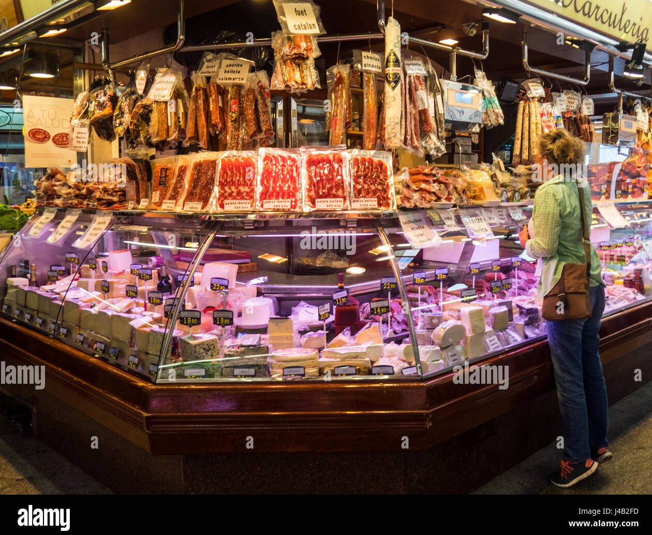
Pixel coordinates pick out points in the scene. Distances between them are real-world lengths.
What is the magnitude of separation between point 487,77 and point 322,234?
452 centimetres

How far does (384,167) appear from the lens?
311 cm

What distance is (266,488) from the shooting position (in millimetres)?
2862

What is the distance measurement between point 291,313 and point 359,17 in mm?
3057

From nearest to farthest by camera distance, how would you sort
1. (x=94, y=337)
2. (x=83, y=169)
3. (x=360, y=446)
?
1. (x=360, y=446)
2. (x=94, y=337)
3. (x=83, y=169)

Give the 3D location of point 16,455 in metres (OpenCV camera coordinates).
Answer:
(-2.01, 1.22, 3.81)

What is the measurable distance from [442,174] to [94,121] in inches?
86.8

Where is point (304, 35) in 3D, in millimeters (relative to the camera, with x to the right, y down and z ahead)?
(-110, -1186, 2982)

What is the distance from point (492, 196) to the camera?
11.9ft

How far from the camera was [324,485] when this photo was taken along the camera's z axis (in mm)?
2871

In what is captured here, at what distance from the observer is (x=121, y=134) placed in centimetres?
360

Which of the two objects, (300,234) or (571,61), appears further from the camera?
(571,61)

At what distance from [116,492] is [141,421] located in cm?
80

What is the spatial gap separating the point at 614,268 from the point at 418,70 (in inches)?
109

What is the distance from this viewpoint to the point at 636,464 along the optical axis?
12.0 ft

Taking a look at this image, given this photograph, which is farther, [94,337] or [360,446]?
[94,337]

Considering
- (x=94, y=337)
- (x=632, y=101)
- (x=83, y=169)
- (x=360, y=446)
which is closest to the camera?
(x=360, y=446)

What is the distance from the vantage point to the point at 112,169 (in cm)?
384

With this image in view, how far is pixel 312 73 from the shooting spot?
9.95 feet

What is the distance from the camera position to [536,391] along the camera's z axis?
3469mm

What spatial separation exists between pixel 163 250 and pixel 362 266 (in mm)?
1247

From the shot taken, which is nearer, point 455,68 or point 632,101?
point 455,68

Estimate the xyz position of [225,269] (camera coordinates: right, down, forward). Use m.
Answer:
(-0.55, 0.01, 3.23)
